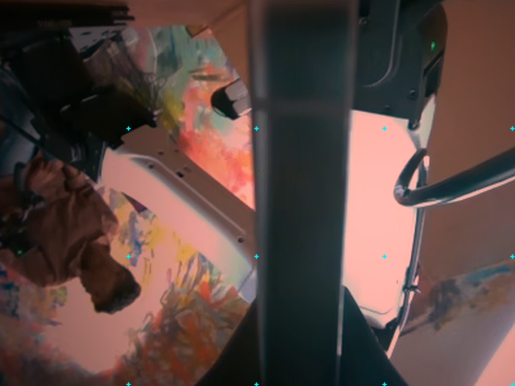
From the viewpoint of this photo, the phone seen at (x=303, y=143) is 5.0 cm away.
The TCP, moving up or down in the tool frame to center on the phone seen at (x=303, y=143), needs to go 5.2 cm up.
